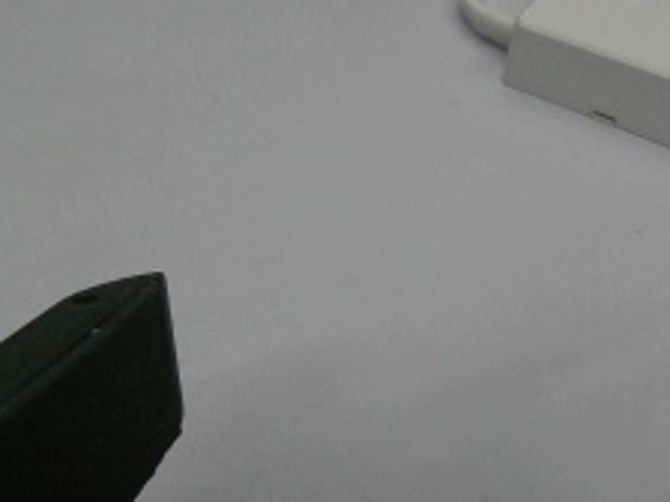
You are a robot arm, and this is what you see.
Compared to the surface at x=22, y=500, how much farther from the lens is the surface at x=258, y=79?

17.1 centimetres

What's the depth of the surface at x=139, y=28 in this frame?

25.9 centimetres

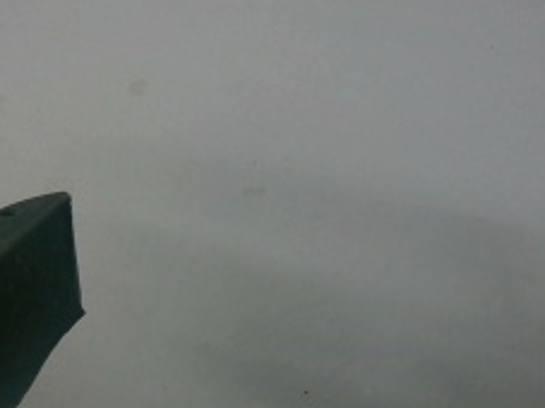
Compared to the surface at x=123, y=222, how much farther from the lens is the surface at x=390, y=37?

3.0 centimetres

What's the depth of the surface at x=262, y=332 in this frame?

13.4 centimetres

